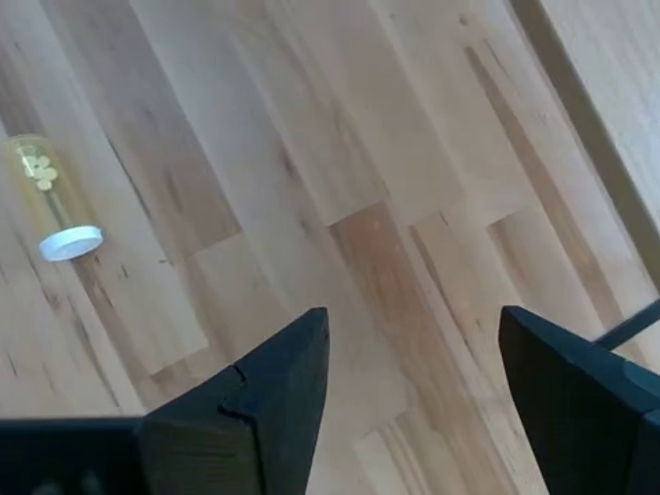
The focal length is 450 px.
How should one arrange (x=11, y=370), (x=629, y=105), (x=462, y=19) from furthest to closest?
(x=462, y=19) → (x=11, y=370) → (x=629, y=105)

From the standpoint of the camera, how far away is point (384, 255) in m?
0.27

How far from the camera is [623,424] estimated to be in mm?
57

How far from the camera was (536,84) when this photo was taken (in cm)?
29.4

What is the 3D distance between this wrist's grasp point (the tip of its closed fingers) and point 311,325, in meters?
0.03

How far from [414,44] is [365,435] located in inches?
9.73

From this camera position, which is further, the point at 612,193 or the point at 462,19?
the point at 462,19

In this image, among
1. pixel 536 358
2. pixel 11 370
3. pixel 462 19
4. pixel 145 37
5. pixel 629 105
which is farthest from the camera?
pixel 462 19

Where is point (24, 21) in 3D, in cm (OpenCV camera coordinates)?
(-17.0, -12.6, 26.8)

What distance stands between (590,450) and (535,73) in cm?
29.4

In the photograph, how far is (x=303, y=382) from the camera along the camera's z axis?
3.17 inches

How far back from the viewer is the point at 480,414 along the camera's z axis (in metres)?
0.27

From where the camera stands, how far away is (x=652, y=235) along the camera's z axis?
0.13 m

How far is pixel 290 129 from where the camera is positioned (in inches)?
10.80

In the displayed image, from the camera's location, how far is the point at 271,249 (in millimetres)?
265

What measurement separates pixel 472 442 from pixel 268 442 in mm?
239

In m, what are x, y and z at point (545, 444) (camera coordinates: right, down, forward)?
(0.041, 0.037, 0.080)

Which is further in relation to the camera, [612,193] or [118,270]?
[118,270]

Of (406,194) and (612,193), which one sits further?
(406,194)

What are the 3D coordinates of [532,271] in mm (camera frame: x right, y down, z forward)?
(133, 16, 279)

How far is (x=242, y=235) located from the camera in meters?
0.27

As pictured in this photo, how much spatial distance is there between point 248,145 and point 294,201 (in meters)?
0.04

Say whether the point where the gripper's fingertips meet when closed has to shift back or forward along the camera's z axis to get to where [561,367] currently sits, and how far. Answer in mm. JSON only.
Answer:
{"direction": "back", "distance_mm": 34}

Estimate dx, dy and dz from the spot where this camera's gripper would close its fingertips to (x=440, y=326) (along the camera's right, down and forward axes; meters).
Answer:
(0.046, 0.030, 0.162)

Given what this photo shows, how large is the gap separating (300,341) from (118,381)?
8.01 inches

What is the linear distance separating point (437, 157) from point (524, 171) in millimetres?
61

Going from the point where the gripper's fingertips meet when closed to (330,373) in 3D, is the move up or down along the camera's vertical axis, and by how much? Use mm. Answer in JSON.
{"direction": "down", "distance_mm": 54}
